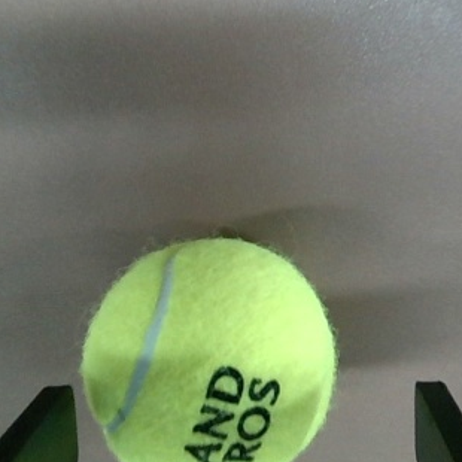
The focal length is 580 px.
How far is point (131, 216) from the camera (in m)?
0.183
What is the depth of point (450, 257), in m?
0.190
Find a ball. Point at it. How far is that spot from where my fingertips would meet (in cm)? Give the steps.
Where the fingertips would meet: at (245, 394), depth ~ 16.4 cm
Ball: at (209, 356), depth ~ 13.3 cm
Ahead = object depth - fingertip depth = 13.3 - 16.4 = -3.1 cm
Right of the fingertips ~ -0.6 cm
Down from the fingertips ~ -2.0 cm
Straight-line distance = sqrt(ahead**2 + right**2 + down**2) = sqrt((-3.1)**2 + (-0.6)**2 + (-2.0)**2) = 3.7 cm
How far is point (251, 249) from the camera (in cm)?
15.7
